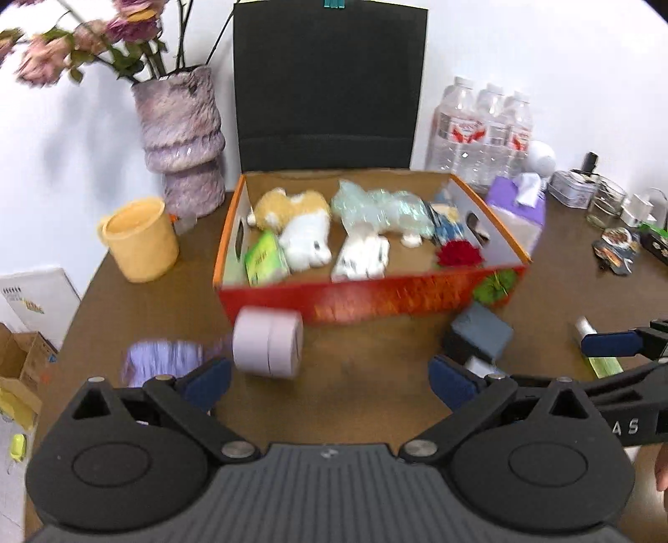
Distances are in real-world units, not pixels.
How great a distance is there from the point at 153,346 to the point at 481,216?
16.34 inches

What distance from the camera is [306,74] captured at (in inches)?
12.98

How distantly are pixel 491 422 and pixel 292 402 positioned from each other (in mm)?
208

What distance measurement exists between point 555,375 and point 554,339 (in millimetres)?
53

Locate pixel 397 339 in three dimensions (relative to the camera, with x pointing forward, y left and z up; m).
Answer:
(0.302, -0.066, -0.057)

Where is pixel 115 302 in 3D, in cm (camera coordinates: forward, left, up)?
(32.8, 27.5, -2.6)

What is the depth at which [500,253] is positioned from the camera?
33.9cm

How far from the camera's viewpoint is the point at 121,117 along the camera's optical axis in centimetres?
40.7

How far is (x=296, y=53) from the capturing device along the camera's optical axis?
1.013ft

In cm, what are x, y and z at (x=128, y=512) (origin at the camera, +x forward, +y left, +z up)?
(3.4, 3.5, -3.9)

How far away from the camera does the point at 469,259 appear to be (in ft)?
1.17

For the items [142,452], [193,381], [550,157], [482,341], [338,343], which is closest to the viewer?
[142,452]

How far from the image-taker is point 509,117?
1.497 ft

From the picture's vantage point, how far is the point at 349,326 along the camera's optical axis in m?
0.31

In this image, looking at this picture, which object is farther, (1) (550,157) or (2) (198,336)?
(1) (550,157)

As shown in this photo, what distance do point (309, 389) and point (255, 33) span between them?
1.335 feet

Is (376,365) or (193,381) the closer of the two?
(193,381)

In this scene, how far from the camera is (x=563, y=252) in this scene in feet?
1.39

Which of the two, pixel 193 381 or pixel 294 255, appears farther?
pixel 294 255

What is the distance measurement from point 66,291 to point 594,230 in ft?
4.42

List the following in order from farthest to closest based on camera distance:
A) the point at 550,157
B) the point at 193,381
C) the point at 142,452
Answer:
the point at 550,157 > the point at 193,381 > the point at 142,452

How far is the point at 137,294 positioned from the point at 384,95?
0.41 m

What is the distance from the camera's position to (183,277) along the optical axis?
1.190 ft
